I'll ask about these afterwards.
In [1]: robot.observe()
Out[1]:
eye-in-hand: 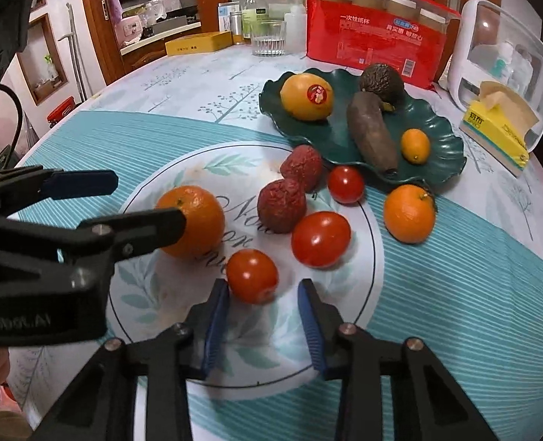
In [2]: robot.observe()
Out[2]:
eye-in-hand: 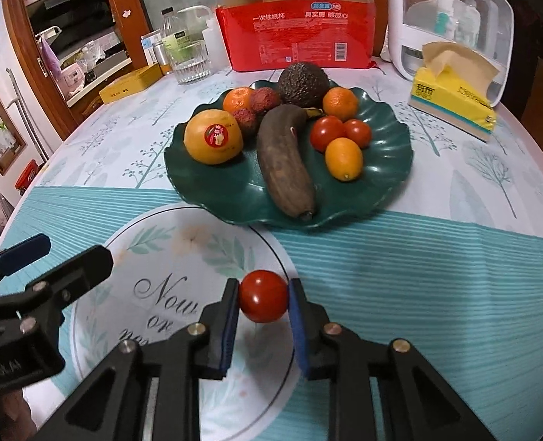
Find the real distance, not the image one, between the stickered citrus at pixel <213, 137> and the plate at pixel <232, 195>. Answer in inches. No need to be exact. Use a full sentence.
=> The Euclidean distance from the stickered citrus at pixel <213, 137> to the plate at pixel <232, 195> measures 2in.
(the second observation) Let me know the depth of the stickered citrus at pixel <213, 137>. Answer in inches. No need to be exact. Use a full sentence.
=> Measured from the camera, the stickered citrus at pixel <213, 137> is 7in away.
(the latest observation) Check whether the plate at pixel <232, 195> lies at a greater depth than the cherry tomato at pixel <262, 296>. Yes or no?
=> Yes
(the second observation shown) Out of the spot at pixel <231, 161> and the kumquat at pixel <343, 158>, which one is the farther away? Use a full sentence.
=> Comparing the kumquat at pixel <343, 158> and the spot at pixel <231, 161>, the more distant object is the spot at pixel <231, 161>.
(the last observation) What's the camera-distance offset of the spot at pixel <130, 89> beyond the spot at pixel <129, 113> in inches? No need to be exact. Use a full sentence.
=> Behind the spot at pixel <129, 113>, at a greater camera distance, sits the spot at pixel <130, 89>, by 3in.
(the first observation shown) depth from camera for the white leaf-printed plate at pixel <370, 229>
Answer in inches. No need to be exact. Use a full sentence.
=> The camera sees the white leaf-printed plate at pixel <370, 229> at a depth of 6in.
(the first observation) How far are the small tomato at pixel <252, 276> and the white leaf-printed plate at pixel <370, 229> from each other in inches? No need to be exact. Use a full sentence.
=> The white leaf-printed plate at pixel <370, 229> lies at a distance from the small tomato at pixel <252, 276> of about 4in.
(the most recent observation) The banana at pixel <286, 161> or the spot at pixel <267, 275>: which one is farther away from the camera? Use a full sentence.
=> Between the banana at pixel <286, 161> and the spot at pixel <267, 275>, the greater distance from the camera belongs to the banana at pixel <286, 161>.
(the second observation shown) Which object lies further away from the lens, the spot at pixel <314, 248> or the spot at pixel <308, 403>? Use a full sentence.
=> Of the spot at pixel <314, 248> and the spot at pixel <308, 403>, the one farther from the camera is the spot at pixel <314, 248>.
